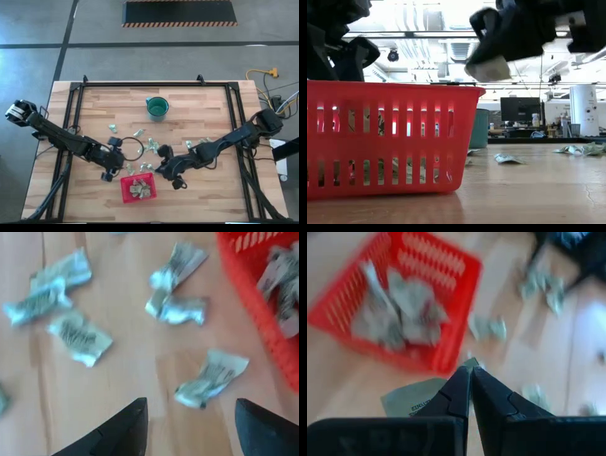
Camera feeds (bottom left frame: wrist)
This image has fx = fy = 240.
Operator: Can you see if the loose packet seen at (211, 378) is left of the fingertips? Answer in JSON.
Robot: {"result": false}
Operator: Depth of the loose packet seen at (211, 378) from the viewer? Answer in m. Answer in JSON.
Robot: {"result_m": 0.183}
